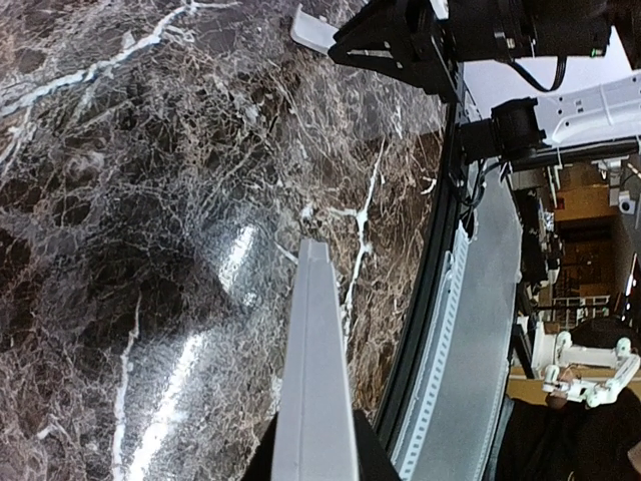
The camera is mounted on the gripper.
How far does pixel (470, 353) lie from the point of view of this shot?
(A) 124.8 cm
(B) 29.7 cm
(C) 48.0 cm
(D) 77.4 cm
(C)

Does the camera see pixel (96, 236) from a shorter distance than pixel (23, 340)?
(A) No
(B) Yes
(A)

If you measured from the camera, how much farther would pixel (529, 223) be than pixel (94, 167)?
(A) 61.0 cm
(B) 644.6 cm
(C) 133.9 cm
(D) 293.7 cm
(D)

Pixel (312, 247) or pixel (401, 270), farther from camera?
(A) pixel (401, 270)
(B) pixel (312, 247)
(A)

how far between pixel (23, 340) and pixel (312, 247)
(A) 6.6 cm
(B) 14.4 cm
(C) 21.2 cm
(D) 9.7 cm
(B)

